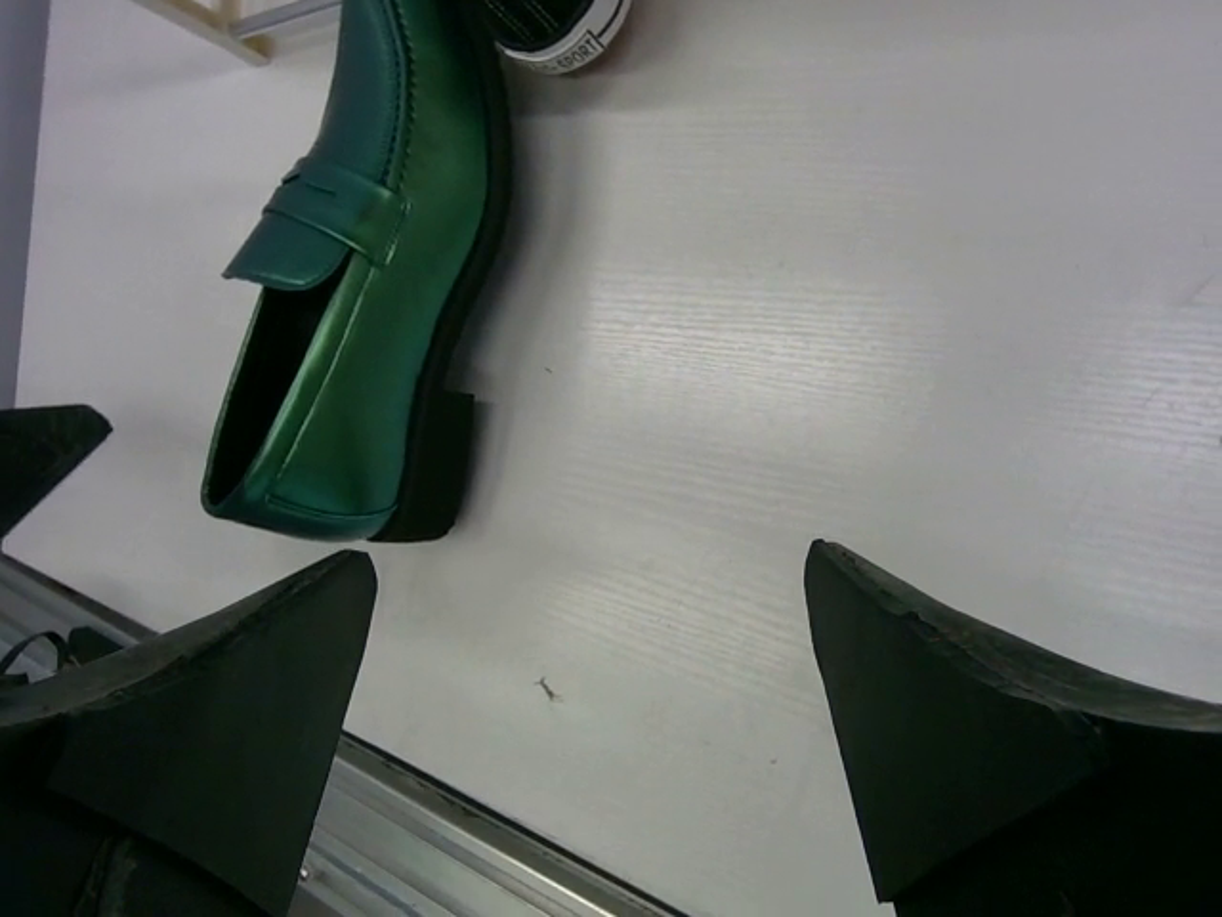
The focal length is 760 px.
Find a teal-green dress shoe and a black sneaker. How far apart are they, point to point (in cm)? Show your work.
Teal-green dress shoe: pixel (340, 444), depth ≈ 32.4 cm
Black sneaker: pixel (548, 37), depth ≈ 31.0 cm
Gap across the image ≈ 19.1 cm
Depth gap = 32.4 − 31.0 = 1.4 cm
Distance = √(gap across the image² + depth gap²) = √(19.1² + 1.4²) = 19.2 cm
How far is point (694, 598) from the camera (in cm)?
33.0
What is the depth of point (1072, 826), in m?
0.063
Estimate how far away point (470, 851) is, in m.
0.384
